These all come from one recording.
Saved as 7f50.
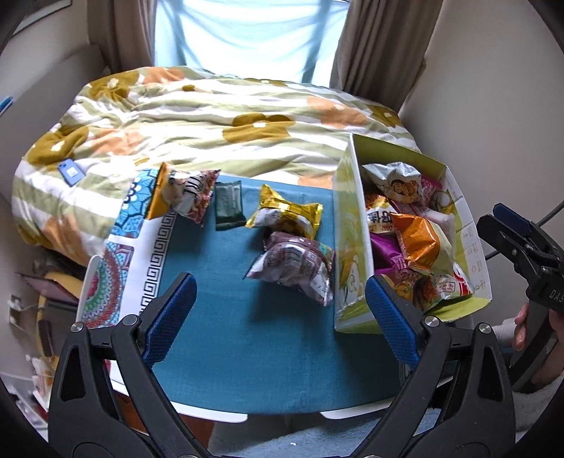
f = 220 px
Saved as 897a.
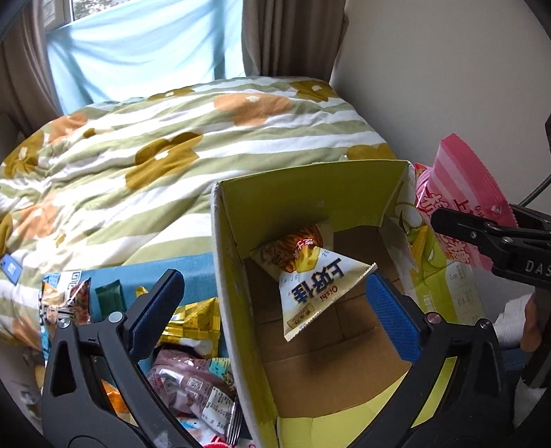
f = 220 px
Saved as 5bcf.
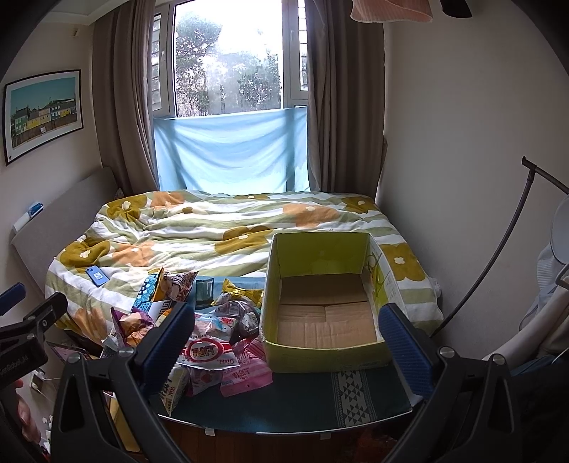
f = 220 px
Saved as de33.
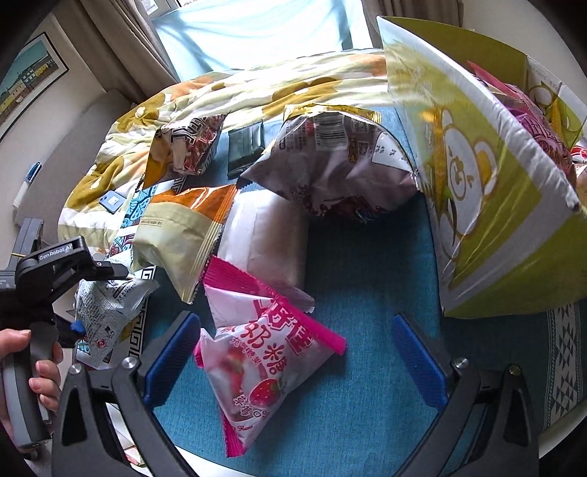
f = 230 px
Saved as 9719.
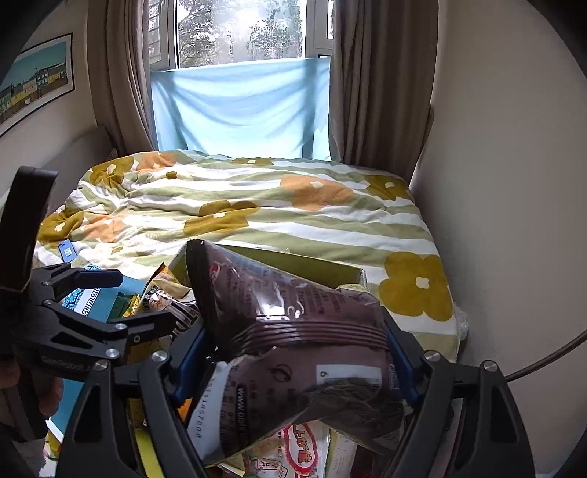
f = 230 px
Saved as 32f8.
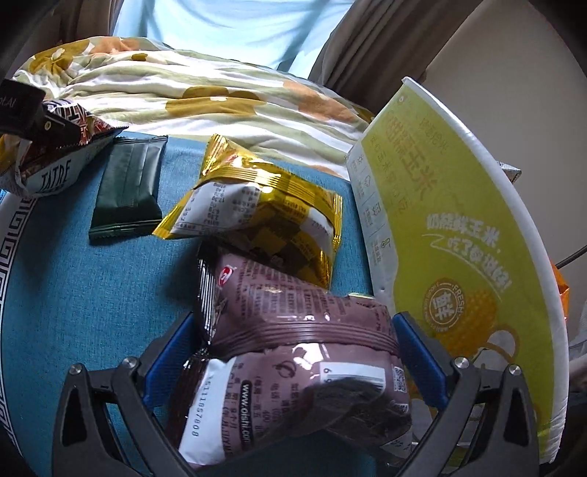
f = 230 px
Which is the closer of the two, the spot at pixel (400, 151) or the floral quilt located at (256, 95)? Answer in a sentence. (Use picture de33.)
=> When the spot at pixel (400, 151) and the floral quilt located at (256, 95) are compared by distance to the camera, the closer is the spot at pixel (400, 151).
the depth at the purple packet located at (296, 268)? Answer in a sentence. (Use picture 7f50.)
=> As far as I can tell, the purple packet located at (296, 268) is 27.6 cm from the camera.
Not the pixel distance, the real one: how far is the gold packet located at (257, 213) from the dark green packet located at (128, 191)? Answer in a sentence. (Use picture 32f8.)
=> The distance from the gold packet located at (257, 213) to the dark green packet located at (128, 191) is 9.2 cm.
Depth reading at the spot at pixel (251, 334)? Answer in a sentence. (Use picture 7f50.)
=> As far as I can tell, the spot at pixel (251, 334) is 26.5 cm from the camera.
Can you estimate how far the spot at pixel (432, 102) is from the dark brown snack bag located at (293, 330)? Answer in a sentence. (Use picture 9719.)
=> The distance separating the dark brown snack bag located at (293, 330) and the spot at pixel (432, 102) is roughly 131.6 cm.
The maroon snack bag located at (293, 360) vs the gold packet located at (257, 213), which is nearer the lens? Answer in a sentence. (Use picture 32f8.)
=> For the maroon snack bag located at (293, 360) versus the gold packet located at (257, 213), closer to the camera is the maroon snack bag.
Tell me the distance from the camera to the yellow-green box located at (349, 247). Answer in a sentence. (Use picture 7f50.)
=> The camera sees the yellow-green box located at (349, 247) at a depth of 28.0 cm.
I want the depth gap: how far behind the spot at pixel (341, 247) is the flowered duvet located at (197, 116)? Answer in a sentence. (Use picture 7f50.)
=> The flowered duvet located at (197, 116) is more remote from the camera than the spot at pixel (341, 247) by 46.3 cm.
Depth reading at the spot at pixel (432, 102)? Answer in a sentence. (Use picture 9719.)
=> The camera is separated from the spot at pixel (432, 102) by 82.4 cm.
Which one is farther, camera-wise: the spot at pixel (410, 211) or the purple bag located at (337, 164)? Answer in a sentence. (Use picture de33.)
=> Measured from the camera, the farther of the spot at pixel (410, 211) and the purple bag located at (337, 164) is the spot at pixel (410, 211).
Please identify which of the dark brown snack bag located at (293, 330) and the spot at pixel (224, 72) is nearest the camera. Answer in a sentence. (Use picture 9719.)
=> The nearer to the camera, of the dark brown snack bag located at (293, 330) and the spot at pixel (224, 72), is the dark brown snack bag located at (293, 330).
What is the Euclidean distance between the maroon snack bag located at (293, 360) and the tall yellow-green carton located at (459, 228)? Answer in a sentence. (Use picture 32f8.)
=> The maroon snack bag located at (293, 360) and the tall yellow-green carton located at (459, 228) sit about 10.4 cm from each other.
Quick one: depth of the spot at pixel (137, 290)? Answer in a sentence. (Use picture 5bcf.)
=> The spot at pixel (137, 290) is at a depth of 74.9 cm.
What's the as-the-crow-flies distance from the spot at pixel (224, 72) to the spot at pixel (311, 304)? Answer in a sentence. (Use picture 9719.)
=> Measured point to point, the spot at pixel (224, 72) and the spot at pixel (311, 304) are 146.8 cm apart.
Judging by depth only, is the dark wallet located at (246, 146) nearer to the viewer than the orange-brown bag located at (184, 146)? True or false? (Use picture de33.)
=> False.
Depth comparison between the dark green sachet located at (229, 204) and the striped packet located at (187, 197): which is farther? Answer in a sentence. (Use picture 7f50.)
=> Of the dark green sachet located at (229, 204) and the striped packet located at (187, 197), the one sitting further away is the dark green sachet.
